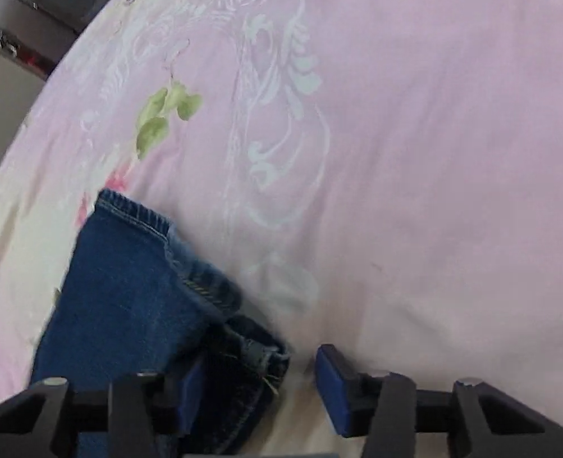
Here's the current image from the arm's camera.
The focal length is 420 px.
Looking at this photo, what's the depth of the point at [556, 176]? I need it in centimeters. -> around 11.5 centimeters
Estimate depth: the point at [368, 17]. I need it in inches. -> around 8.4 inches
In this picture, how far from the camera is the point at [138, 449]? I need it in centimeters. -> around 6.1 centimeters
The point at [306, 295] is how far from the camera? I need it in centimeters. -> around 16.7 centimeters
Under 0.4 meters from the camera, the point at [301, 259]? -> yep
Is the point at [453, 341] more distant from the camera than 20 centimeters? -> nope
